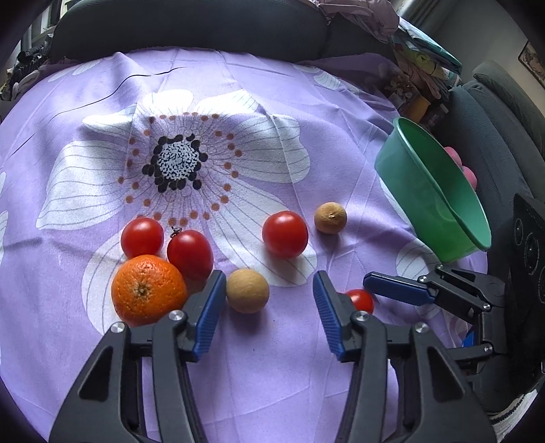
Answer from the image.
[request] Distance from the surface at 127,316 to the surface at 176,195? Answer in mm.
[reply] around 90 mm
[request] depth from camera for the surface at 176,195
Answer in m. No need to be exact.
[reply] around 0.14 m
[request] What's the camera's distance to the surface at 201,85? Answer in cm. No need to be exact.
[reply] around 22 cm
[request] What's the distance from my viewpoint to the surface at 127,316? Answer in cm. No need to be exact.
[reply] around 7 cm
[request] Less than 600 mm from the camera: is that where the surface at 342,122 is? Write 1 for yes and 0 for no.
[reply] 1
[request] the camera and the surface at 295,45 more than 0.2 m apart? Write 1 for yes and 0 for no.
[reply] 1
